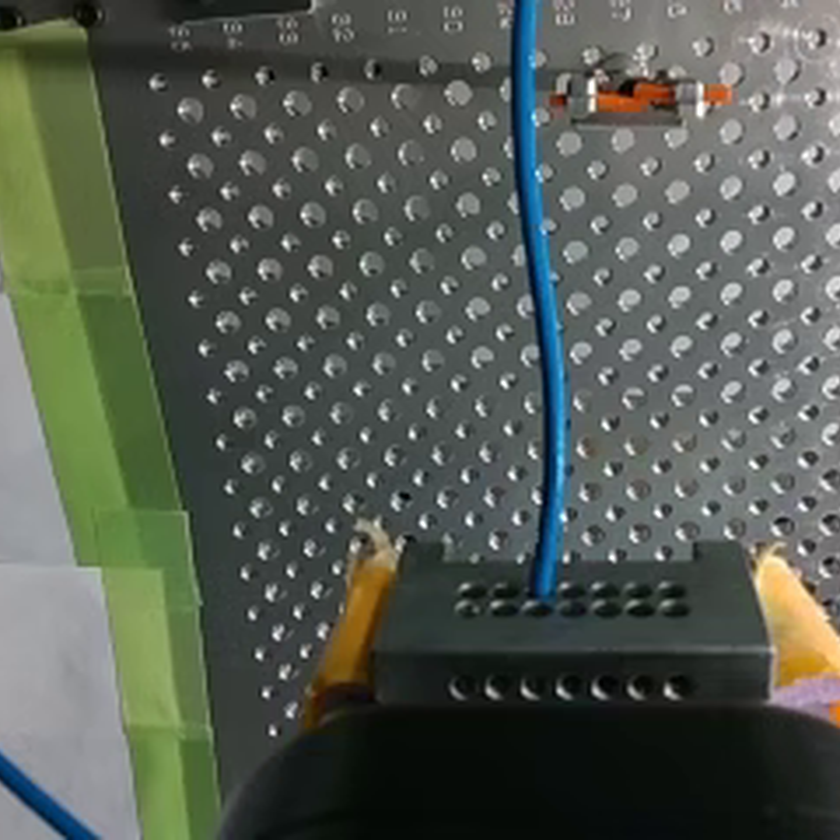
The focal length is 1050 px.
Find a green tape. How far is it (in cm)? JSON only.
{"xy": [26, 68], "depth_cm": 38.9}
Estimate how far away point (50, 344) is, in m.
0.425
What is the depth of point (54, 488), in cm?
44.7
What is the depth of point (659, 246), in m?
0.405
